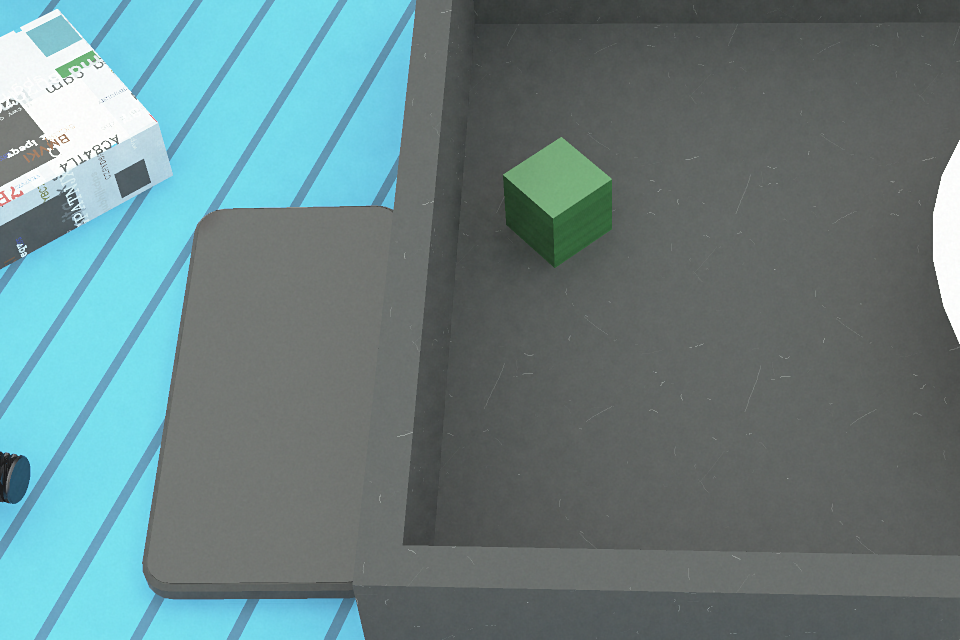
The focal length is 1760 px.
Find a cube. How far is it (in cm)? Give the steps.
Location: (558, 201)
Endpoints: (514, 231), (602, 171)
Span in the image = √((602 - 514)² + (231 - 171)²) = 107 px
Real span ≈ 3.9 cm
Depth = focal length × real span / span in the image = 1760 × 3.9 / 107 = 64.1 cm
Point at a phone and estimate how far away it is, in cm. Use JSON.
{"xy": [270, 405], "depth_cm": 57.9}
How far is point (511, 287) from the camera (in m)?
0.61
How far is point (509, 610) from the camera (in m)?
0.47
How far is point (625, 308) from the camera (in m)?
0.60
